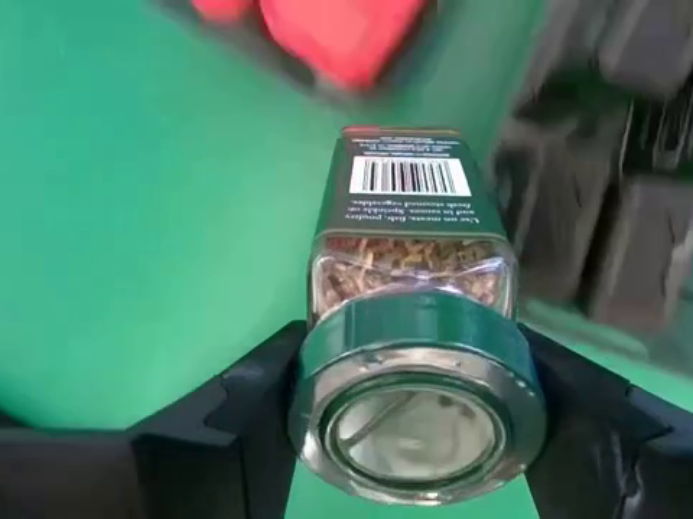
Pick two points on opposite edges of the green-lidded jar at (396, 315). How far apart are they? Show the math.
True span ≈ 3.8 cm
Edges: (309, 310), (514, 322)
Span in the image = √((514 − 309)² + (322 − 310)²) = 205 px
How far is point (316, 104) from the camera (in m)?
0.254
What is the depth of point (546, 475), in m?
0.077
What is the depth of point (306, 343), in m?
0.082
